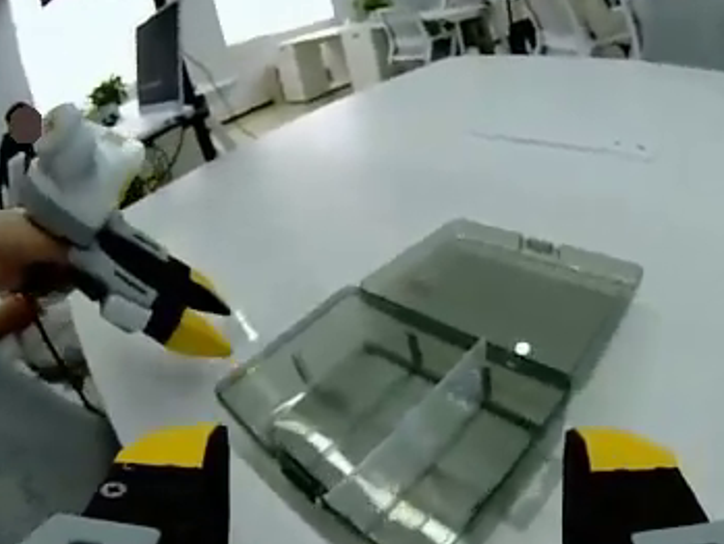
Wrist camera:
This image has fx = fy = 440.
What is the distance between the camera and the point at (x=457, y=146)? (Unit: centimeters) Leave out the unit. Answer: 58.6
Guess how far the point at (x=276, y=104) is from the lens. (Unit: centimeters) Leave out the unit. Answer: 493.6
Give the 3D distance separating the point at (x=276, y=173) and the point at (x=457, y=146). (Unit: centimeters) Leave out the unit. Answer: 28.3
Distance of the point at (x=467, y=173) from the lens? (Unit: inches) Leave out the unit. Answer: 20.1
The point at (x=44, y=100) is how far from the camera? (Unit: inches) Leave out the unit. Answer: 137.8
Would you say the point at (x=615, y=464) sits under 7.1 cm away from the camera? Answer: No.
